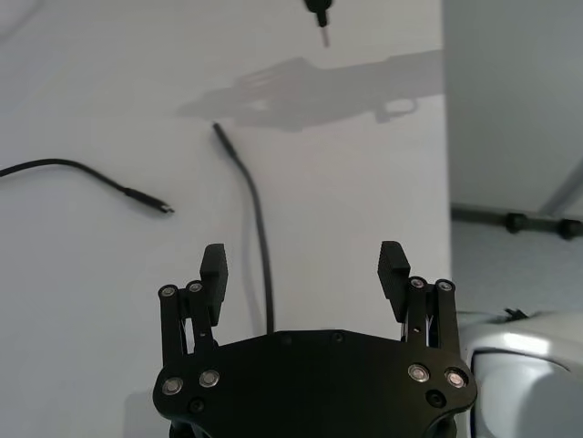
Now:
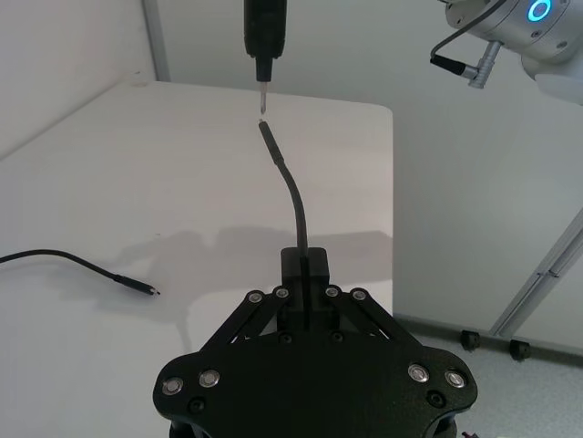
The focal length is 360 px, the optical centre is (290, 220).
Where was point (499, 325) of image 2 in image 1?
[550, 204]
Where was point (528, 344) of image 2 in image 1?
[580, 222]
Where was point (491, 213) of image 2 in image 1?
[554, 74]
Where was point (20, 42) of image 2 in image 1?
out of view
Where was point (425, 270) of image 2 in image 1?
[470, 151]
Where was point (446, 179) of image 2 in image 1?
[501, 35]
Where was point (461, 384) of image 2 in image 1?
on the gripper
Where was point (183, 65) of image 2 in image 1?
out of view
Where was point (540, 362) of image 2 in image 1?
out of view
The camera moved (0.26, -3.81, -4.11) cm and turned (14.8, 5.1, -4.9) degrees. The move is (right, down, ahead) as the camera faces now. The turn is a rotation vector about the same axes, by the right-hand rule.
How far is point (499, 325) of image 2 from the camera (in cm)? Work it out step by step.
Match in image 1: (550, 204)
Lens distortion: small
Corrected for the turn = (550, 204) rotated by (-14.8, -5.1, 4.9) degrees = (507, 317)
Shift in x = 507 - 499 = 8 px, too small to triangulate
Estimated depth ≈ 114.6 cm
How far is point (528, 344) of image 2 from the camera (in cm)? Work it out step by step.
Match in image 1: (580, 222)
Lens distortion: small
Corrected for the turn = (580, 222) rotated by (-14.8, -5.1, 4.9) degrees = (536, 337)
Shift in x = 536 - 528 = 8 px, too small to triangulate
Estimated depth ≈ 117.9 cm
